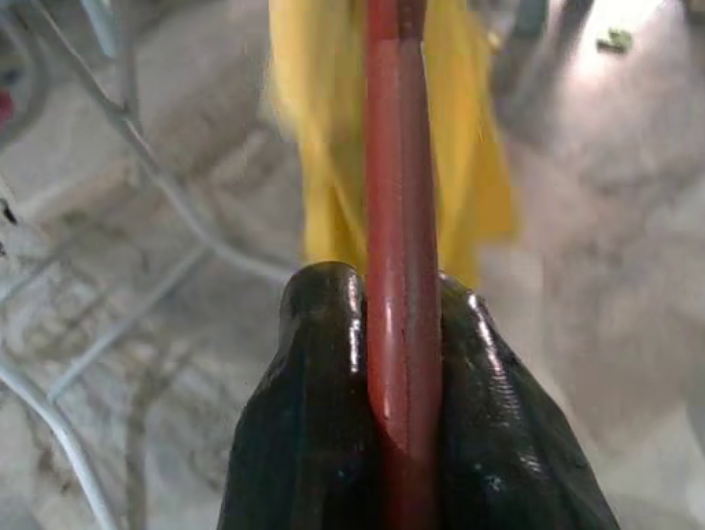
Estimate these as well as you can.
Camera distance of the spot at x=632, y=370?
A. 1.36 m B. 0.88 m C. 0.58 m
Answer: B
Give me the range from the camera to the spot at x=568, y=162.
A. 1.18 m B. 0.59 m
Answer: A
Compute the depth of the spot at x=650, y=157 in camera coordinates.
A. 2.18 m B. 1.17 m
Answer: B
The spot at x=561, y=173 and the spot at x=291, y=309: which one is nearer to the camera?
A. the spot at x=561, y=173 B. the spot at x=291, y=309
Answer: B
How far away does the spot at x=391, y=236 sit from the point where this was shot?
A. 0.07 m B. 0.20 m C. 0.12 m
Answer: A
